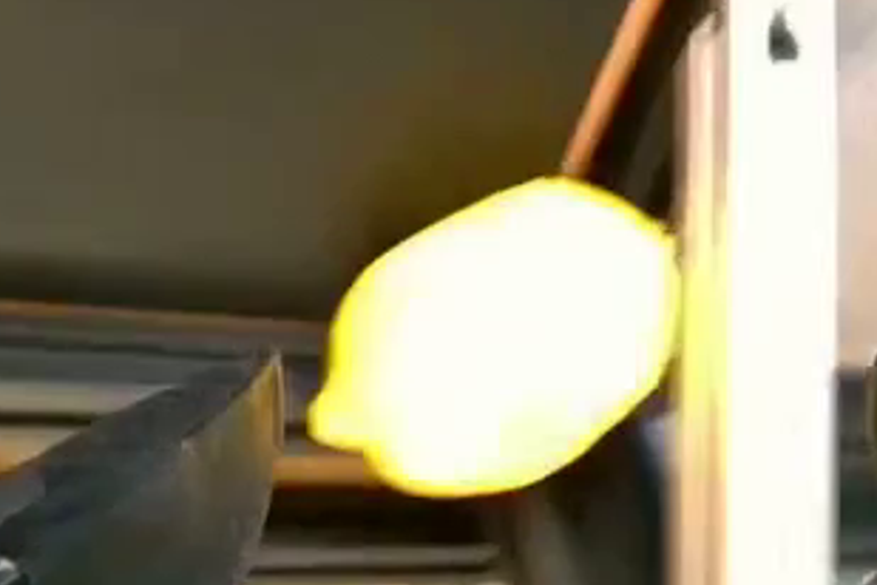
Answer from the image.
Q: What's the yellow lemon's width (millimetres)?
A: About 52 millimetres.
Q: how long the yellow lemon in real life
(Unit: millimetres)
A: About 76 millimetres.
